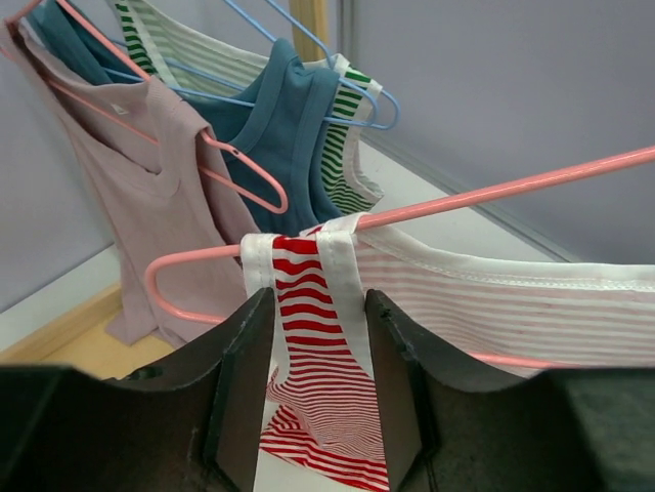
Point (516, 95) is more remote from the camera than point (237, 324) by 54.7 centimetres.
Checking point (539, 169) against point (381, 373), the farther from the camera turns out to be point (539, 169).
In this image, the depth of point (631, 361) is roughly 18.0 centimetres.
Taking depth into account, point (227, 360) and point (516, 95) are 71.6 centimetres apart.
